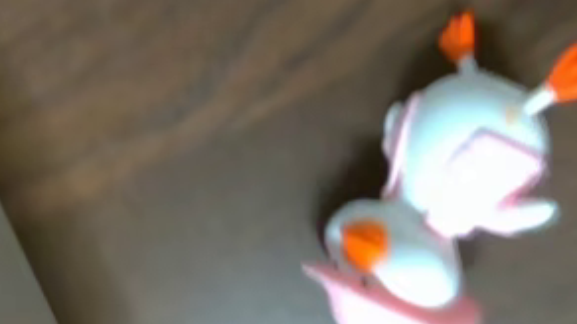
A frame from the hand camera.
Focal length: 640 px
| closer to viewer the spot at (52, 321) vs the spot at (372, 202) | The spot at (372, 202). |
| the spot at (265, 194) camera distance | 27.2 centimetres. |
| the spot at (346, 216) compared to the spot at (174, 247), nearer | The spot at (346, 216). |
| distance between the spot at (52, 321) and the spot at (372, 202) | 15.3 centimetres. |
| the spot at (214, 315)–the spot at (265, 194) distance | 5.9 centimetres. |
